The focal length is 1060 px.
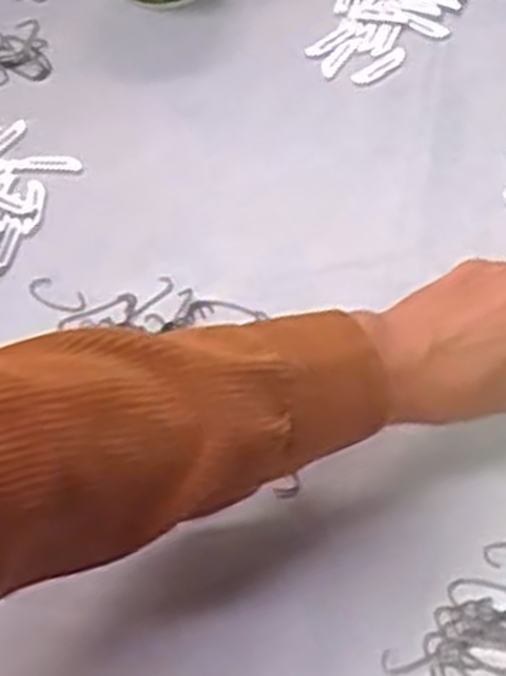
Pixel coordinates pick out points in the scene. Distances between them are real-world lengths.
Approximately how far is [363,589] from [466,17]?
1.288 ft

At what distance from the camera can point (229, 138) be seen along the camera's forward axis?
663mm

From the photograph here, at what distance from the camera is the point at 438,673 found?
486 millimetres

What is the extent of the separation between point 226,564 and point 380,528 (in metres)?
0.074

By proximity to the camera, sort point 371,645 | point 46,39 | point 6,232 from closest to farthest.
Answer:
point 371,645 → point 6,232 → point 46,39

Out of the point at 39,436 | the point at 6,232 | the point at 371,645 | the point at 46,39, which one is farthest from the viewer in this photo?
the point at 46,39

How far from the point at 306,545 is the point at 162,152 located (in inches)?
10.60

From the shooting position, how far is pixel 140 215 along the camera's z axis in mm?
639

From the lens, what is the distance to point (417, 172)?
24.59 inches

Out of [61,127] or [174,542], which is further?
[61,127]

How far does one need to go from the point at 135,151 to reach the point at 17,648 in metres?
0.299

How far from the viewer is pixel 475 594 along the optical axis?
501 mm

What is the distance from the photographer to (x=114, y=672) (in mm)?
507

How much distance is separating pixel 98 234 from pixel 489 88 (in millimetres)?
261

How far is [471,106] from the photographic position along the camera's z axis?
2.121ft

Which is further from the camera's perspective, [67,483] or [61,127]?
[61,127]

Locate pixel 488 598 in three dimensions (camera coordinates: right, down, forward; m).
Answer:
(0.107, 0.115, 0.499)

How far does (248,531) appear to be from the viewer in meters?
0.536

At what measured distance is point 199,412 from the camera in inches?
17.14

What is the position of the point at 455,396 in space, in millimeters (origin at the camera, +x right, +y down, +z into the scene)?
(92, 26, 484)

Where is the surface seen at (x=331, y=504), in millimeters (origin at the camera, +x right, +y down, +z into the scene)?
(39, 79, 535)

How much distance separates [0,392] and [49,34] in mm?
403
